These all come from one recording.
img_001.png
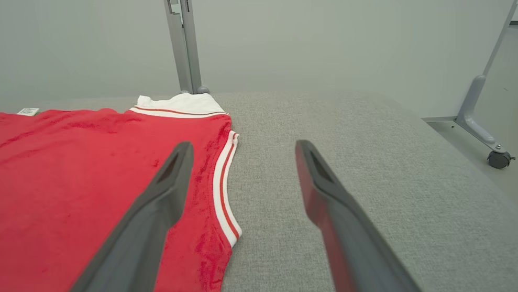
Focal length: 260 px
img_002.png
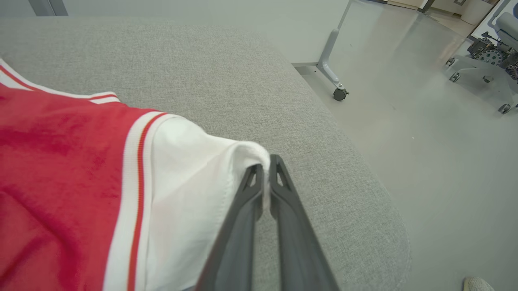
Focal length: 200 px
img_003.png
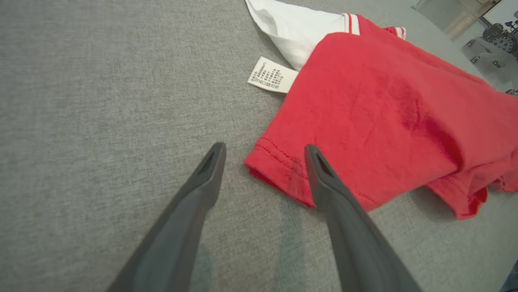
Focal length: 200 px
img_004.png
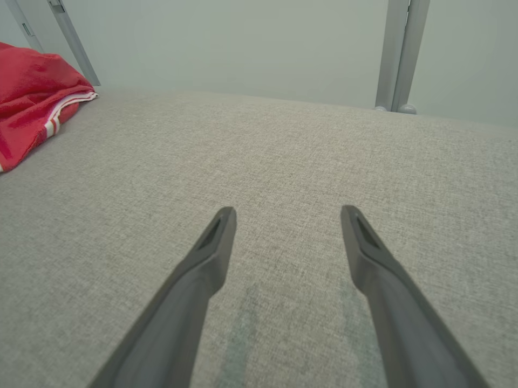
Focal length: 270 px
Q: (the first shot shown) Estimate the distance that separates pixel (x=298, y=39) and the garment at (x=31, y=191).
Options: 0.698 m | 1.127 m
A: 0.698 m
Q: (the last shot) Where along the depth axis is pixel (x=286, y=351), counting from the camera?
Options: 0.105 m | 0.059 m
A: 0.105 m
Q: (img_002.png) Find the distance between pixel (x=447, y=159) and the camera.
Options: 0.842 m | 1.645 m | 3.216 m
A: 0.842 m
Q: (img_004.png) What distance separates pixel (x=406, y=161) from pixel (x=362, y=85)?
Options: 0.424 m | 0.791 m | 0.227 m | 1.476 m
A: 0.424 m
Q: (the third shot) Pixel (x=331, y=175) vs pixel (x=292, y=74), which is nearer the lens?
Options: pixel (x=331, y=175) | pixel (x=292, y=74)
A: pixel (x=331, y=175)
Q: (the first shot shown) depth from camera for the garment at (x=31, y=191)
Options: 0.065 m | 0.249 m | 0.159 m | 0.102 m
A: 0.249 m
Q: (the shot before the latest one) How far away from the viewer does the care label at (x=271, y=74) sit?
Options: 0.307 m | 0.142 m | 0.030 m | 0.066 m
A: 0.142 m
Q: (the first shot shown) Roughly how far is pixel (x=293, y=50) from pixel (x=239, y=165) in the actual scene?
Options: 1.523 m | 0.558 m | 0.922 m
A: 0.558 m
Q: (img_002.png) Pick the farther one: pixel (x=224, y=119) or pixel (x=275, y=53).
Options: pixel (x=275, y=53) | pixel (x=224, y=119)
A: pixel (x=275, y=53)
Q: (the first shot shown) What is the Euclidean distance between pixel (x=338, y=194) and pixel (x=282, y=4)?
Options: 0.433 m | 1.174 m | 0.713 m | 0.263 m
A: 0.713 m
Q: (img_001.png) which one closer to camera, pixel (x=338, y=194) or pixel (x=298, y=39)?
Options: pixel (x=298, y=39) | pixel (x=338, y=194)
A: pixel (x=338, y=194)
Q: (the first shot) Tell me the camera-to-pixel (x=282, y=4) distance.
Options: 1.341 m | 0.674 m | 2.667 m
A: 0.674 m
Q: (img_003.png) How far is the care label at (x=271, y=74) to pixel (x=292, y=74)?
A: 0.016 m.
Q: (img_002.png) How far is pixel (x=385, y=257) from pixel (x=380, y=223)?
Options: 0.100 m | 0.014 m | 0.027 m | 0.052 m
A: 0.027 m
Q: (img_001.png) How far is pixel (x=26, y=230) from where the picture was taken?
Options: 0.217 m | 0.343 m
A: 0.217 m
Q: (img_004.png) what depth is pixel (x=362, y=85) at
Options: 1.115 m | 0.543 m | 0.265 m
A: 0.543 m
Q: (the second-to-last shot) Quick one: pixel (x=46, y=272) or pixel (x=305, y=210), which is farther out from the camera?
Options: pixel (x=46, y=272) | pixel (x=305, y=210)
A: pixel (x=305, y=210)
